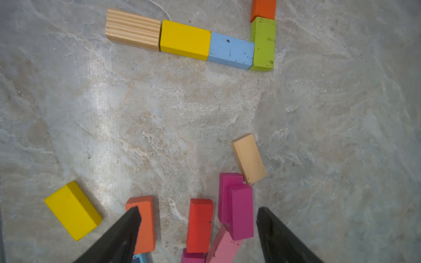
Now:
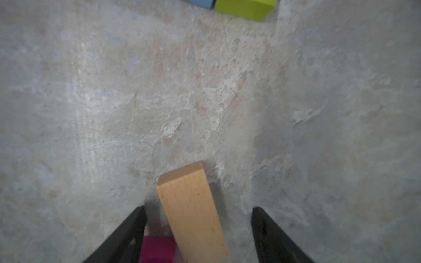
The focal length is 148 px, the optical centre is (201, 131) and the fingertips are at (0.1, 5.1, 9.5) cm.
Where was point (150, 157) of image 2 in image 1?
[226, 133]
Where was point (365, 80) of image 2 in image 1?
[315, 91]
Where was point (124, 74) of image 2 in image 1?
[214, 98]
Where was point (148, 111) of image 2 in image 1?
[224, 112]
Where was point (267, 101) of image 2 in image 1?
[273, 104]
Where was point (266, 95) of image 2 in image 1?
[273, 101]
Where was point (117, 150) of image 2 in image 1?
[212, 130]
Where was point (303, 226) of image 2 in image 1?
[299, 164]
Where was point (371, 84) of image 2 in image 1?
[318, 92]
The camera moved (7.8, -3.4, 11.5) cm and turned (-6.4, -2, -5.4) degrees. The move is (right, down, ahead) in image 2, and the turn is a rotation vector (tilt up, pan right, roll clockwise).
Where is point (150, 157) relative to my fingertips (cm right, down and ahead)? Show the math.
Match in image 1: (226, 133)
Lens distortion: small
With the camera's turn undone = (226, 133) rotated by (6.4, 2, 5.4) degrees = (232, 119)
Parallax in x = 232 - 150 = 82 px
Pixels from centre = 232 - 201 = 31 px
Depth = (focal length × move right - pixels from centre × move ahead) / parallax = (148 × 7.8 - 31 × 11.5) / 82 = (1154.4 - 356.5) / 82 = 797.9 / 82 = 9.7 cm
Right of the camera = (x - centre x) × depth / focal length = (150 - 201) × 9.7 / 148 = -3.3 cm
Down from the camera = (y - centre y) × depth / focal length = (157 - 131) × 9.7 / 148 = 1.7 cm
Offset = (right, down, depth) - fingertips = (-3.3, 1.7, 9.7) - (0.1, 5.1, 9.5) = (-3.4, -3.4, 0.2) cm
Between the fingers? no
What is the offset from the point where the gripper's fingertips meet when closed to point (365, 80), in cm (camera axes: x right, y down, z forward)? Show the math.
Match in image 1: (315, 91)
Lens distortion: small
With the camera's turn undone = (315, 91) rotated by (6.4, 2, 5.4) degrees = (332, 83)
Parallax in x = 332 - 365 = -33 px
Pixels from centre = 332 - 201 = 131 px
Depth = (focal length × move right - pixels from centre × move ahead) / parallax = (148 × 7.8 - 131 × 11.5) / (-33) = (1154.4 - 1506.5) / (-33) = -352.1 / (-33) = 10.7 cm
Right of the camera ≈ 12.0 cm
Down from the camera ≈ -3.4 cm
Offset = (right, down, depth) - fingertips = (12.0, -3.4, 10.7) - (0.1, 5.1, 9.5) = (11.9, -8.5, 1.2) cm
Between the fingers? no
